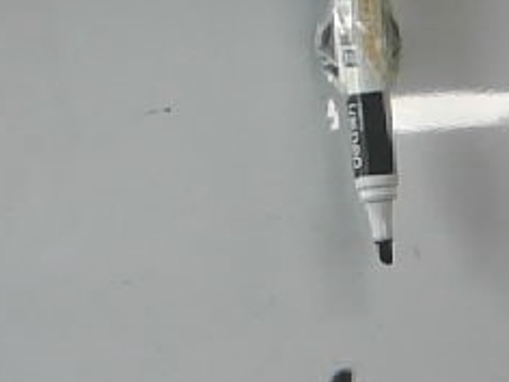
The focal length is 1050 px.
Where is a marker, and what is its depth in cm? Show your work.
Pixel: (356, 42)
Endpoints: (324, 60), (397, 60)
Apparent span = 397 − 324 = 73 px
Physical span ≈ 2.5 cm
Distance = focal length × physical span ÷ apparent span = 1050 × 2.5 ÷ 73 = 36.0 cm
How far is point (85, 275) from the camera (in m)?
0.377
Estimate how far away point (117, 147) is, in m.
0.375
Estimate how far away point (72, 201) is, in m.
0.375
